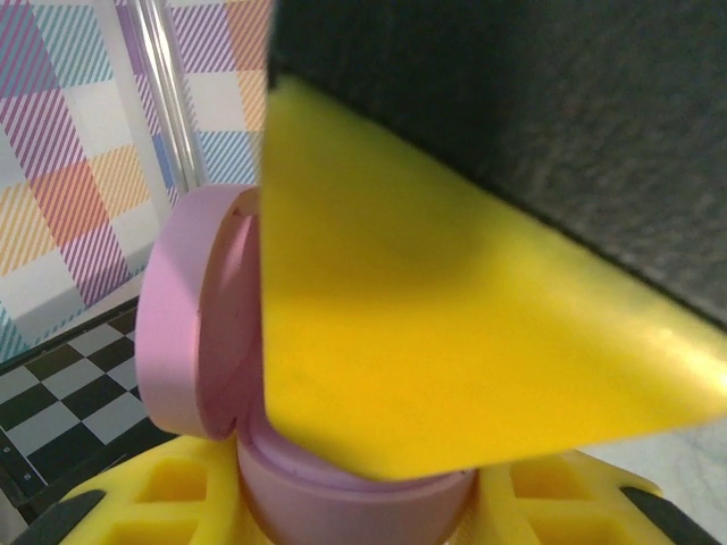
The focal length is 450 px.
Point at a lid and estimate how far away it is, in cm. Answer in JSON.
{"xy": [198, 320], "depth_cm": 5.1}
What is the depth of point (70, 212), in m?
0.57
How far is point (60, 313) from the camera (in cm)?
57.2
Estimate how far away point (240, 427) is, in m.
0.06
